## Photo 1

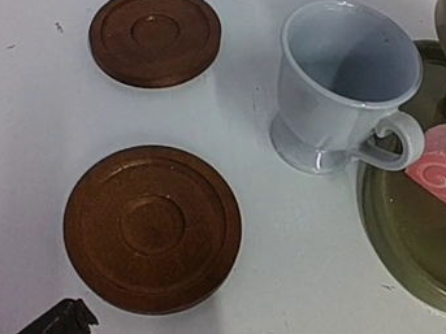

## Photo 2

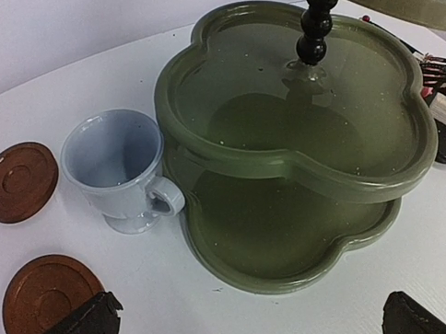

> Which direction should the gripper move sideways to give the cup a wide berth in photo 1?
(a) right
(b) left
b
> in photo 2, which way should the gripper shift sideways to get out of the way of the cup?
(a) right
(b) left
a
